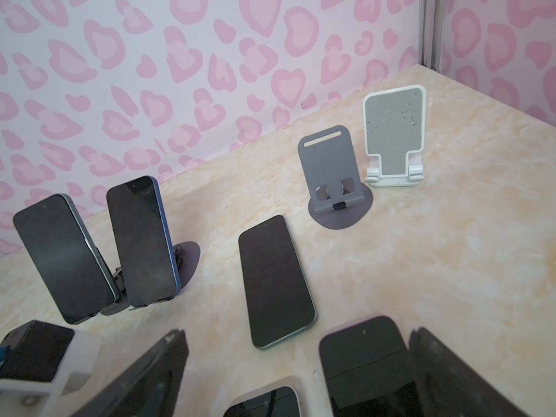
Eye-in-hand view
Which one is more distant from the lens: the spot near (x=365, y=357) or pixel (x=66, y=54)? pixel (x=66, y=54)
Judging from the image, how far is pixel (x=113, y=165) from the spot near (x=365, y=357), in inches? 23.8
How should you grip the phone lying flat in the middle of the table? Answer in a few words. Gently, by its long side edges.
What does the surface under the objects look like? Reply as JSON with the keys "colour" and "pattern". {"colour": "beige", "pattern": "marbled"}
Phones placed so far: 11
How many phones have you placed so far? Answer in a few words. 11 phones
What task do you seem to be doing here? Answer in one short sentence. I seem to be placing phones onto stands.
